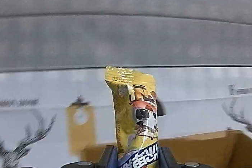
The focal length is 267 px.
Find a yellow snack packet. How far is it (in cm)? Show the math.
Position in the image: (137, 132)
Endpoints: (116, 146), (158, 143)
Span in the image = √((158 − 116)² + (146 − 143)²) = 42 px
True span ≈ 2.3 cm
Depth = focal length × true span ÷ span in the image = 267 × 2.3 ÷ 42 = 14.6 cm
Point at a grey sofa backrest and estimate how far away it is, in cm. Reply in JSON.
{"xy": [132, 21], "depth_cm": 63.4}
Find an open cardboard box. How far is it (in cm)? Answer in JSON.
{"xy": [243, 153], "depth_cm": 44.7}
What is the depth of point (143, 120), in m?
0.15
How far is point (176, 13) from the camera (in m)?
0.67
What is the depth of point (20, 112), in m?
0.53
